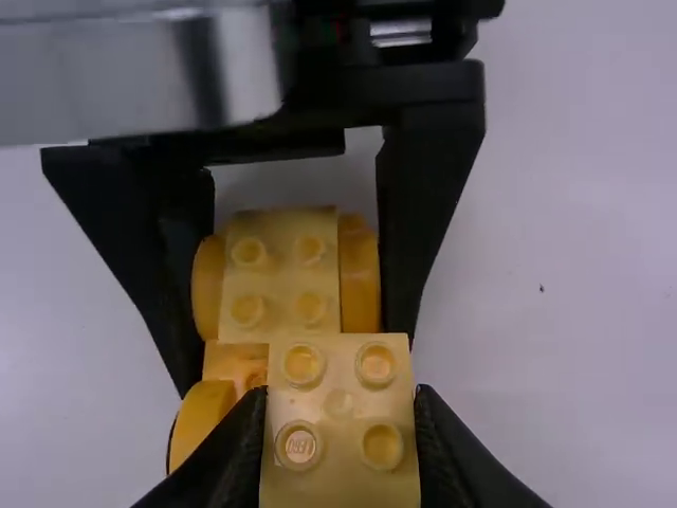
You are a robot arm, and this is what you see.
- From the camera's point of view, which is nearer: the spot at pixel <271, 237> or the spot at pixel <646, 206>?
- the spot at pixel <271, 237>
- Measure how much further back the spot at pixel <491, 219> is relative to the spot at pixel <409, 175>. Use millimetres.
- about 68 mm
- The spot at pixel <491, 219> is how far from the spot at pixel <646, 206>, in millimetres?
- about 65 mm
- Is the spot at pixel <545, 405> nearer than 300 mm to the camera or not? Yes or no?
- yes
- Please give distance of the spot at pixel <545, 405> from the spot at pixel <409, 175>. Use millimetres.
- about 93 mm
